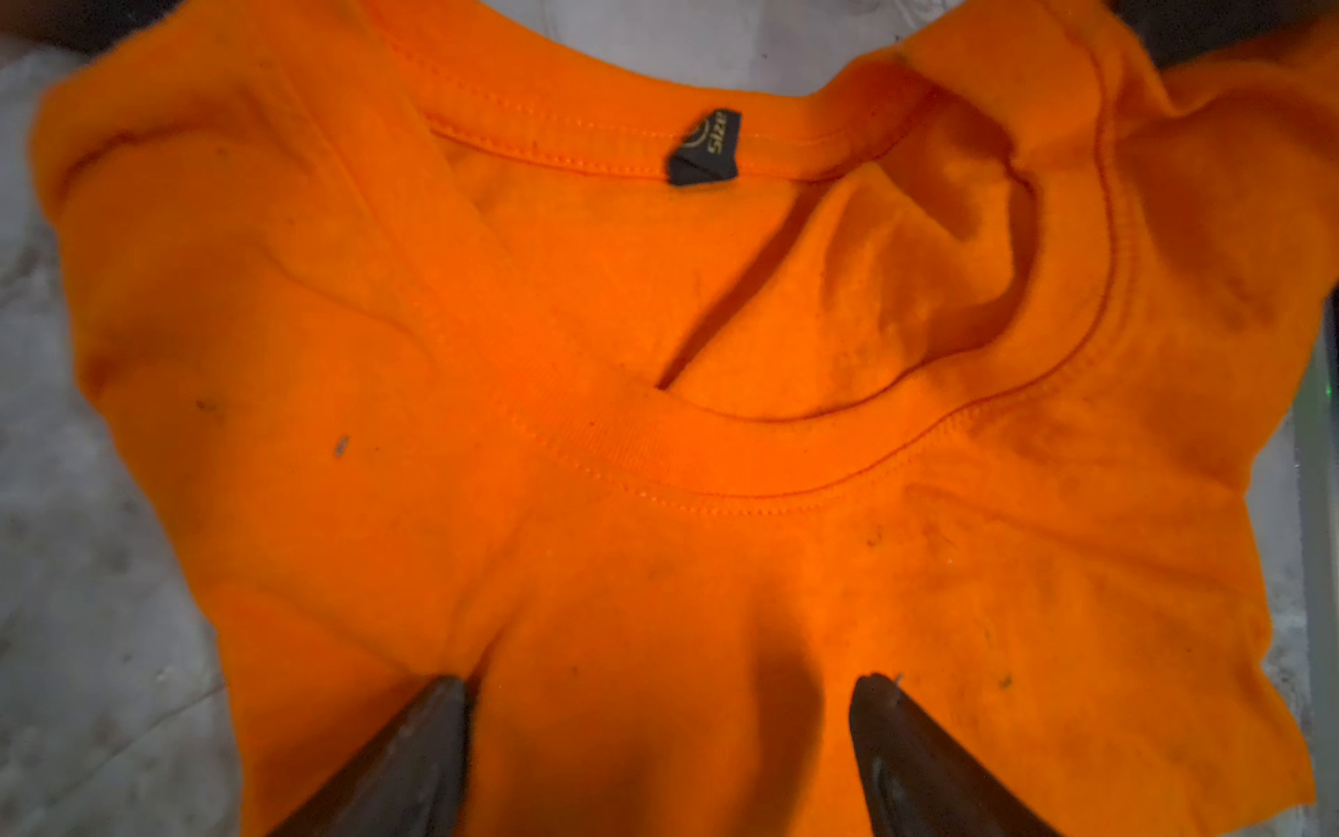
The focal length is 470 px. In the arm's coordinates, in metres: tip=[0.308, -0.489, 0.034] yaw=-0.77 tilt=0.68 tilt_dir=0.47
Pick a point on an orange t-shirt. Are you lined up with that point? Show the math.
Orange t-shirt: at (621, 446)
Going straight down, the gripper lands at: (663, 696)
Error right in the image ≈ -0.009 m
Error up in the image ≈ 0.047 m
Image right, in the arm's axes = (cos(yaw), sin(yaw)) = (cos(-0.77), sin(-0.77)) = (0.718, -0.696)
Image up, in the arm's axes = (-sin(yaw), cos(yaw)) = (0.696, 0.718)
Move = error right × image right + error up × image up = -0.009 × (0.718, -0.696) + 0.047 × (0.696, 0.718) = (0.026, 0.040) m
New position = tip + move = (0.308, -0.489) + (0.026, 0.040) = (0.334, -0.449) m
Length of the move = √(0.026² + 0.040²) = 0.048 m
Lined up (within 0.02 m)? 0.048 ≥ 0.02, so no
